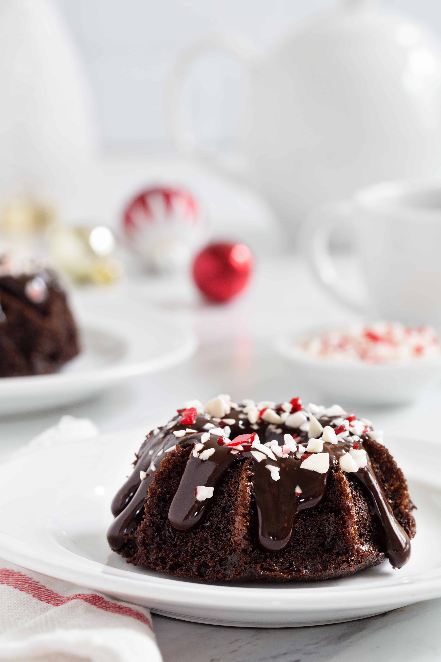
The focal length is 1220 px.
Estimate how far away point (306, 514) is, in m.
0.47
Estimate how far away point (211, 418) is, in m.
0.49
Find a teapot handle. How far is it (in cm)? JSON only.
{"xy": [173, 95], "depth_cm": 85.6}
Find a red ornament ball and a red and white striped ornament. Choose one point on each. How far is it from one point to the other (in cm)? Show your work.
Red ornament ball: pixel (223, 270), depth ≈ 77.6 cm
Red and white striped ornament: pixel (164, 227), depth ≈ 86.0 cm
Offset across the image ≈ 5.4 cm
Depth offset = 86.0 - 77.6 = 8.4 cm
Distance = √(offset across the image² + depth offset²) = √(5.4² + 8.4²) = 10.0 cm
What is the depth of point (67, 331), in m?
0.67
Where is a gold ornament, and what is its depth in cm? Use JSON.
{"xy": [86, 253], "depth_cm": 81.7}
